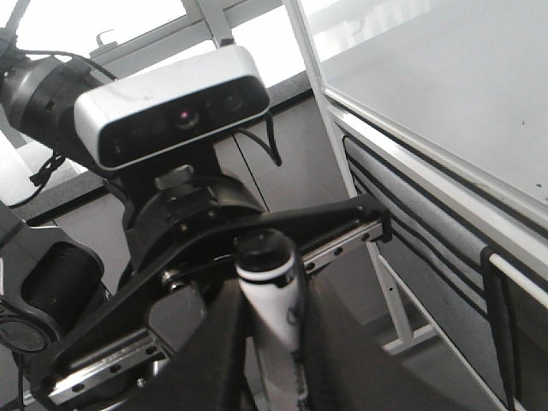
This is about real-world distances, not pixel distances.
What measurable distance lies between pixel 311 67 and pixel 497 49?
469 millimetres

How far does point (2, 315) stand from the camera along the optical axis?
0.347m

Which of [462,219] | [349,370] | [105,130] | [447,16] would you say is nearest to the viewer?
[349,370]

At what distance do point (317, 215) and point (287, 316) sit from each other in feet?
0.295

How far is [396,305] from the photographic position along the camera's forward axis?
993mm

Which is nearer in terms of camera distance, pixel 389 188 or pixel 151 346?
pixel 151 346

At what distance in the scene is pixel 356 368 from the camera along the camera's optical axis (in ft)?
0.236

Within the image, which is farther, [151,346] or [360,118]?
[360,118]

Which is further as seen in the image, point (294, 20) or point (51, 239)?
point (294, 20)

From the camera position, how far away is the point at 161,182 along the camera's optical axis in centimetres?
20.1

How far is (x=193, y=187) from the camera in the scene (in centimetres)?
19.0

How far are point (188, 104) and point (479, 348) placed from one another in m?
0.532

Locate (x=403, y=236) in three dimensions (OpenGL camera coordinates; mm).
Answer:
(188, -60, -625)

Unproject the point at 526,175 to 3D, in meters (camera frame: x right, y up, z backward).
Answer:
(0.177, 0.015, -0.300)

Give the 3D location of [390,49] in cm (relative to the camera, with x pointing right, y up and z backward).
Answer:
(11.2, 14.6, -41.9)

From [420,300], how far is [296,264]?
68.9 cm

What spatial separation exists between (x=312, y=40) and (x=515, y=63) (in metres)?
0.454

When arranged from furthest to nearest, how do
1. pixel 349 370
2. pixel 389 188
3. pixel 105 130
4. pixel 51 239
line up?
1. pixel 389 188
2. pixel 51 239
3. pixel 105 130
4. pixel 349 370

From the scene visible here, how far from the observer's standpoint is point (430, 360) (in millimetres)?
1048

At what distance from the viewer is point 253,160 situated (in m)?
0.853

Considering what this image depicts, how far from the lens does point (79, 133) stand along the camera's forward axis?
0.568 ft

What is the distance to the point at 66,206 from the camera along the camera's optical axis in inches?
31.55

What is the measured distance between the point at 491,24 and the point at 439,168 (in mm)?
213
